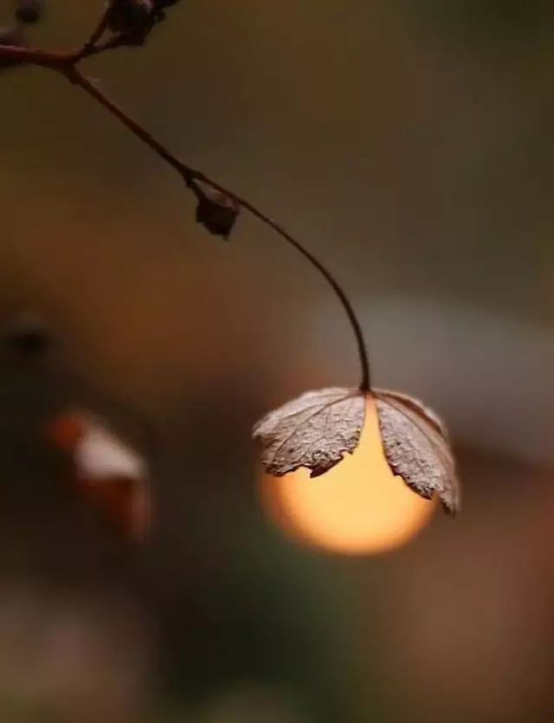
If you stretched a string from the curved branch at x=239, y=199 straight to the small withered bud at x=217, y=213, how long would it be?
0.4 cm

